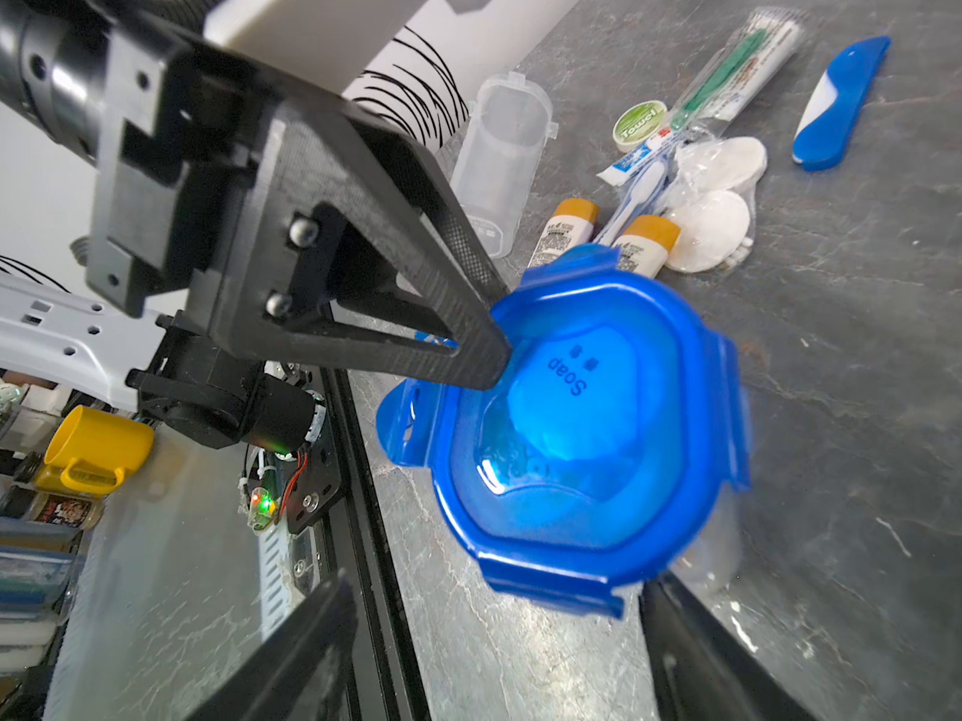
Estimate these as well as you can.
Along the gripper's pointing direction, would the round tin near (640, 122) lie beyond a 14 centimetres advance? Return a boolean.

true

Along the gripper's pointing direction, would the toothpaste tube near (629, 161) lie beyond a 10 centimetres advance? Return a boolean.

true

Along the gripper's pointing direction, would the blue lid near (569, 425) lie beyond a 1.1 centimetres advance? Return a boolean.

true

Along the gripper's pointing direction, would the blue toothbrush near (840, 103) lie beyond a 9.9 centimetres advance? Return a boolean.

true

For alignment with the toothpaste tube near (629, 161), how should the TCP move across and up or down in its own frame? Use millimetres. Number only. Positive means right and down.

(99, -75)

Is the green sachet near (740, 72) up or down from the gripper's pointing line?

up

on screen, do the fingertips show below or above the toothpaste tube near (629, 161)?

below

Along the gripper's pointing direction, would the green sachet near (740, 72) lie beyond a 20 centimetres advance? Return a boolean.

true

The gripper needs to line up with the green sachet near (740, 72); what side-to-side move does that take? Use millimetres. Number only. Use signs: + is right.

172

